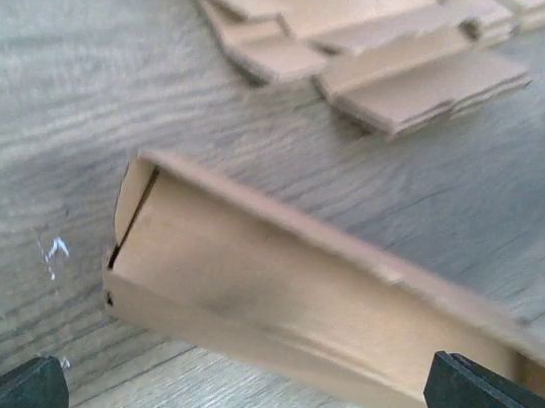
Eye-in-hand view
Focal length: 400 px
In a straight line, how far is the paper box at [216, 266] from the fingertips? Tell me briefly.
roughly 5.6 cm
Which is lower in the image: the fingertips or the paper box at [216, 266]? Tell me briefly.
The fingertips are lower in the image.
